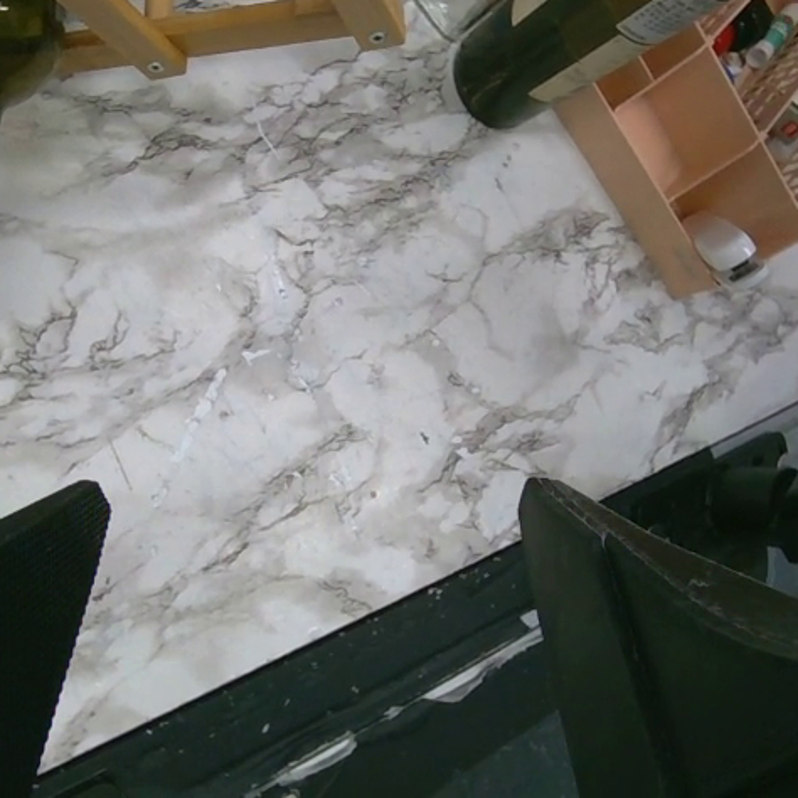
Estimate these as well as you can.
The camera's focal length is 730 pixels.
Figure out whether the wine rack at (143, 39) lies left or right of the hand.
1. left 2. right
1
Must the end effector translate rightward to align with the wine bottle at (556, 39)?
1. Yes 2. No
1
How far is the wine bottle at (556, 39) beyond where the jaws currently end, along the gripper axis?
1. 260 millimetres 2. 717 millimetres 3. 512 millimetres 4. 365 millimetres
4
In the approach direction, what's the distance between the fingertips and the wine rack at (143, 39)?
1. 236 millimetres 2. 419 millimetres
1
